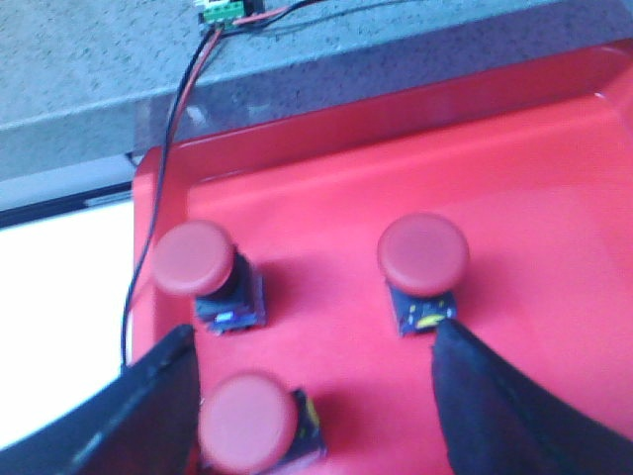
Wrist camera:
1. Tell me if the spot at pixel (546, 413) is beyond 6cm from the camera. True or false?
true
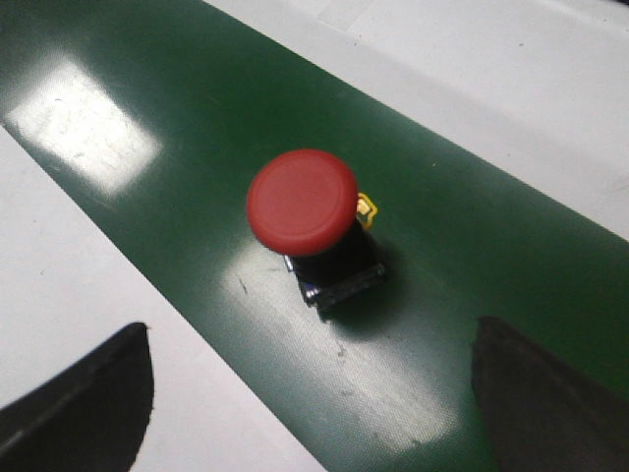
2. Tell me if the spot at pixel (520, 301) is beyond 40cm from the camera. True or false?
false
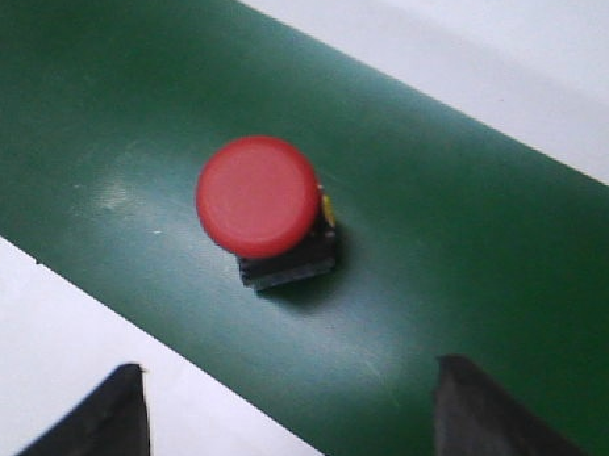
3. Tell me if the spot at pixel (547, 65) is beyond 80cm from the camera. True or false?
false
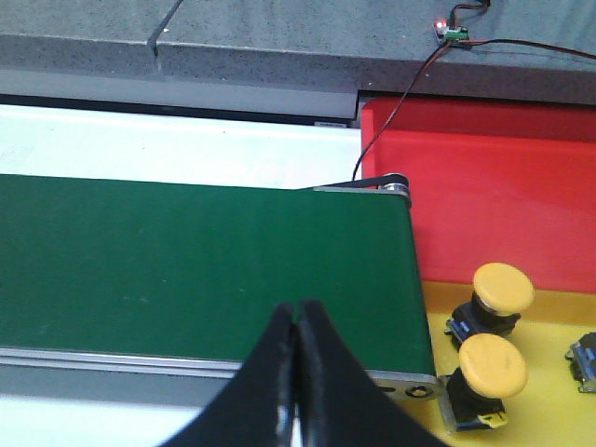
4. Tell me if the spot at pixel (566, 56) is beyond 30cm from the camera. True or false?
true
